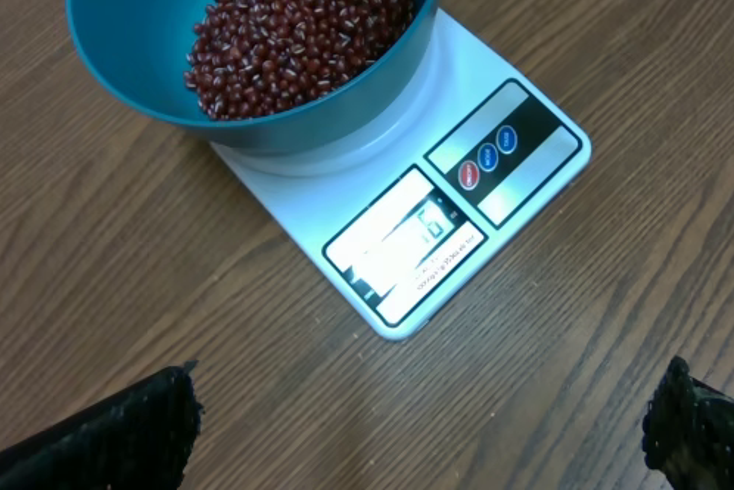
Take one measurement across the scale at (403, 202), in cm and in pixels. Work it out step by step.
True size ≈ 15.2 cm
Edge pixels: (302, 250), (509, 63)
Apparent size = sqrt((509 - 302)^2 + (250 - 63)^2) = 279 px
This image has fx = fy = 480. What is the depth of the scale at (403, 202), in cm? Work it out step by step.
Distance from the camera = focal length * true size / apparent size = 480 * 15.2 / 279 = 26.2 cm
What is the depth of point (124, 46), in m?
0.22
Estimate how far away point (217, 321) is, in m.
0.26
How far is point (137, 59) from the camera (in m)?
0.23
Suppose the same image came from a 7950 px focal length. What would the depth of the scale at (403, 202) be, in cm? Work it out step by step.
Distance from the camera = focal length * true size / apparent size = 7950 * 15.2 / 279 = 433.1 cm
